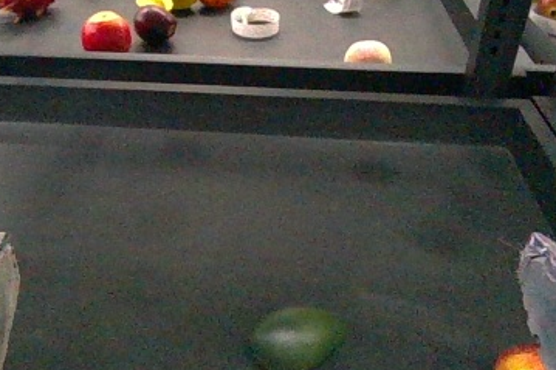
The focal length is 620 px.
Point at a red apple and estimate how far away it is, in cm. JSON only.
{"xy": [104, 31], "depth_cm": 113.9}
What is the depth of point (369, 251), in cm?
71.7
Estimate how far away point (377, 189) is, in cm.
81.4
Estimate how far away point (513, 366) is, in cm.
53.0
